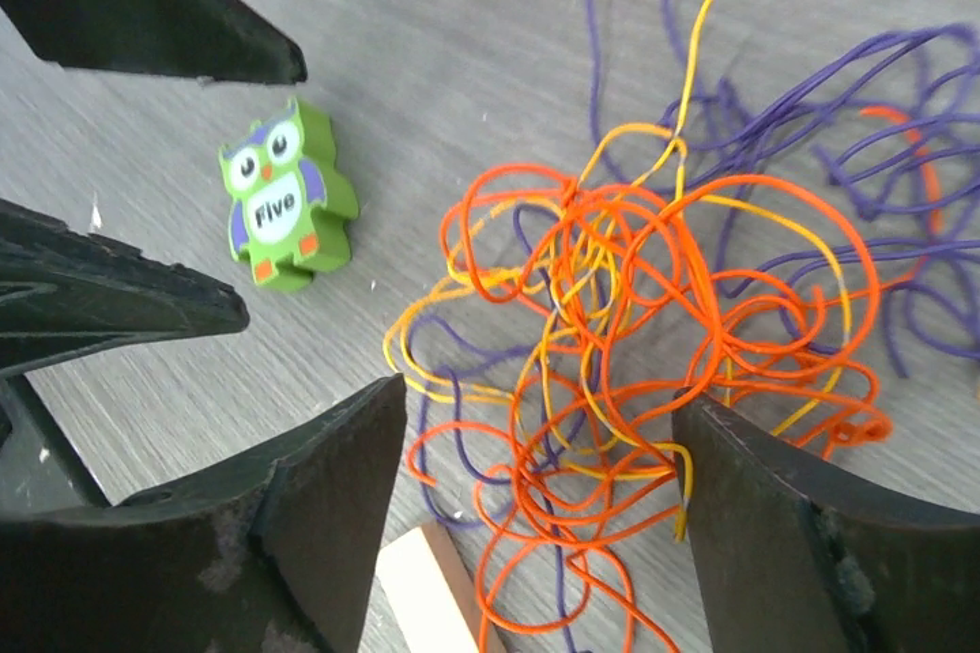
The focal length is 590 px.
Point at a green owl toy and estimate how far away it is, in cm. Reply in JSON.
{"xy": [293, 197], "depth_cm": 23.1}
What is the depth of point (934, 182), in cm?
16.0
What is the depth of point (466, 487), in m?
0.209
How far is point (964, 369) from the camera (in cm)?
15.3
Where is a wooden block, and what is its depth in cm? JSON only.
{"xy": [426, 581], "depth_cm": 19.5}
